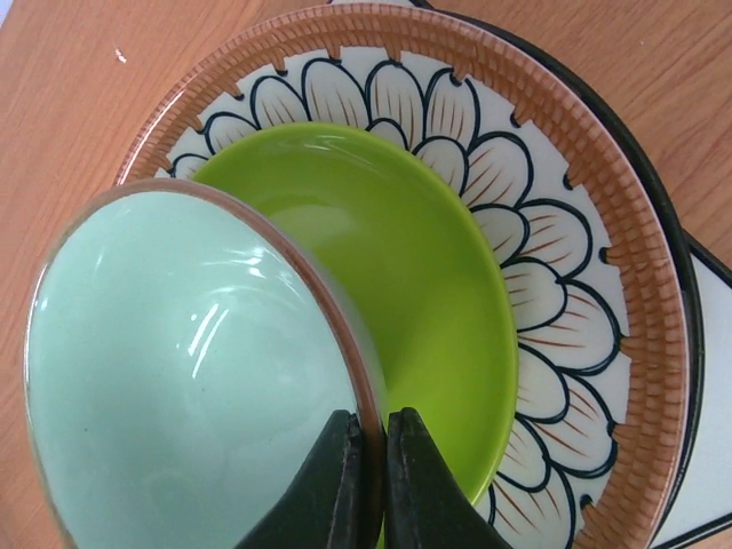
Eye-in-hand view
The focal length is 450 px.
distance camera the spot at pixel <557, 429>
Round it.
Answer:
5 in
What is the distance between the camera and the spot at pixel <652, 88>? Round it.
Answer:
6 in
So how far is the spot at pixel <387, 132> from the spot at pixel <405, 273>? Round it.
Answer:
2 in
Distance of the spot at pixel <355, 92> from the lens? Round it.
Answer:
6 in
Work out how far the spot at pixel <535, 509> is from the camera's viewpoint. Round it.
Answer:
5 in
What depth does the camera see the spot at pixel <387, 132> at? Round it.
Answer:
6 in
How far does the spot at pixel <405, 273> lie from the point of view of this shot? Round it.
Answer:
6 in
What is the depth value of the spot at pixel <412, 62>? Round it.
Answer:
5 in
